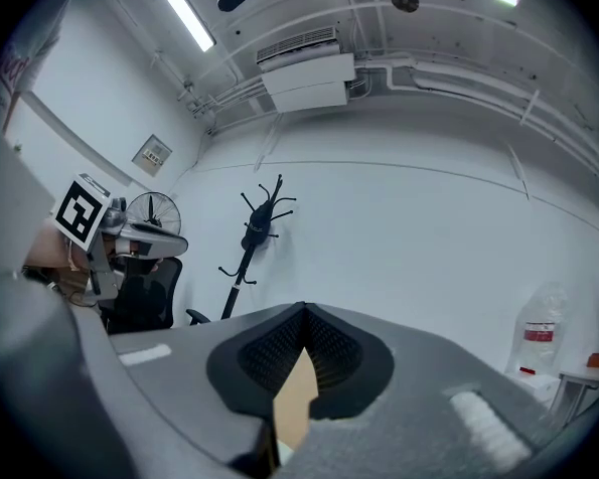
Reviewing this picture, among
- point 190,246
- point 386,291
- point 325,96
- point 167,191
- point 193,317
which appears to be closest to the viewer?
point 386,291

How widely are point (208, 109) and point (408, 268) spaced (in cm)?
324.9

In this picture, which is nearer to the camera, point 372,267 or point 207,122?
point 372,267

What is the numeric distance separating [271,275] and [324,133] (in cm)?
144.0

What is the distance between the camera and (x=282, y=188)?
48.56 inches

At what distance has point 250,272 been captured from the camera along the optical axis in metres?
1.06

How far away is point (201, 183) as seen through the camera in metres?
1.83

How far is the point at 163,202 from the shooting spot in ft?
4.73

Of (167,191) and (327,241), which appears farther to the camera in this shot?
(167,191)

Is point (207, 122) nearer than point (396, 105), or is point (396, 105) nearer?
point (396, 105)

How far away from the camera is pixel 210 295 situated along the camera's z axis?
1.12 meters

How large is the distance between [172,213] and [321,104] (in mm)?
2040

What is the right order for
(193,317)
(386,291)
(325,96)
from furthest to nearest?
1. (325,96)
2. (193,317)
3. (386,291)

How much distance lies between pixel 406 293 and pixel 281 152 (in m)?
1.62

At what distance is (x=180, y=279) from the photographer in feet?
4.39

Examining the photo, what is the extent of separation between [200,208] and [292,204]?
3.969ft

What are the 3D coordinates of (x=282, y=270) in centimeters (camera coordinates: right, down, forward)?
(-11.1, 19.9, 97.6)

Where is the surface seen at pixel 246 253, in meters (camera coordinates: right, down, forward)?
(-0.319, 0.083, 0.888)

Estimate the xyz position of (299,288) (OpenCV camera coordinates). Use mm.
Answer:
(-1, 293, 894)

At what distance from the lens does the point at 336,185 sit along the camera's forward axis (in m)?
1.05

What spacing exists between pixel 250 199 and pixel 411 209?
4.154 feet

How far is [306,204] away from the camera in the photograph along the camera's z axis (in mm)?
1085

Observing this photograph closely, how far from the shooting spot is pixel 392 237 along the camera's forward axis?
790 millimetres
